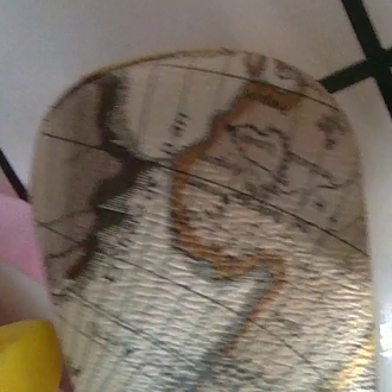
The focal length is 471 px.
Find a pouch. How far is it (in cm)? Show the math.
Pixel: (211, 273)
Edge pixels: (46, 264), (369, 244)
Span in pixels = √((369 - 46)² + (264 - 244)²) = 324 px
Actual span ≈ 5.7 cm
Depth = focal length · actual span / span in pixels = 471 · 5.7 / 324 = 8.3 cm
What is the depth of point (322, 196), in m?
0.079
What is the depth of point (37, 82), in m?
0.116
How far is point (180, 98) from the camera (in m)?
0.075
